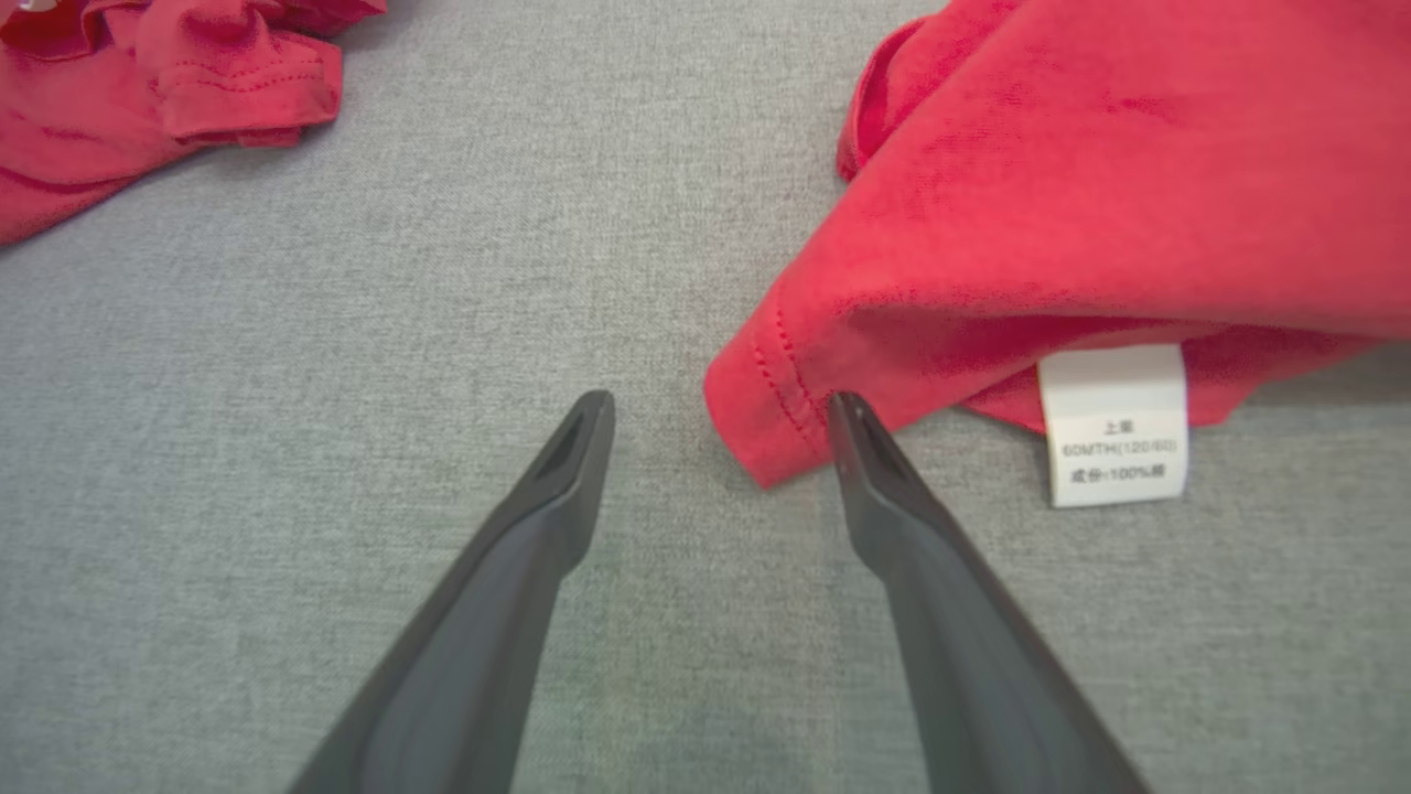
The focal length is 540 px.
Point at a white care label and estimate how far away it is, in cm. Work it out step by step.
Location: (1112, 426)
Endpoints: (1046, 432), (1187, 418)
Size in the image = sqrt((1187 - 1046)^2 + (432 - 418)^2) = 142 px
Physical size ≈ 2.8 cm
Distance = focal length * physical size / size in the image = 540 * 2.8 / 142 = 10.6 cm
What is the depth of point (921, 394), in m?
0.11
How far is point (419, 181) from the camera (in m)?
0.15
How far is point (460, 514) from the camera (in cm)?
11.8
